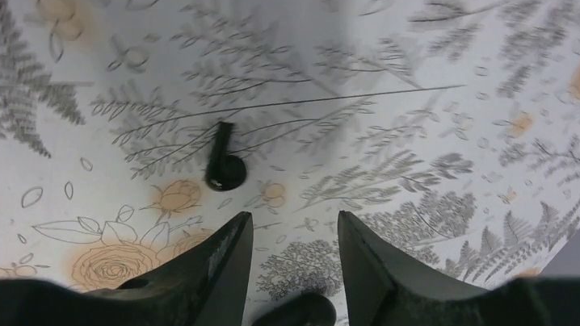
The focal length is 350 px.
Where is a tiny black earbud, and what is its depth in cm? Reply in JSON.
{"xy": [225, 172], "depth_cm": 15.4}
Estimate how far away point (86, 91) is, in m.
0.12
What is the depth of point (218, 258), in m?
0.09
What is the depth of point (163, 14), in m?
0.11
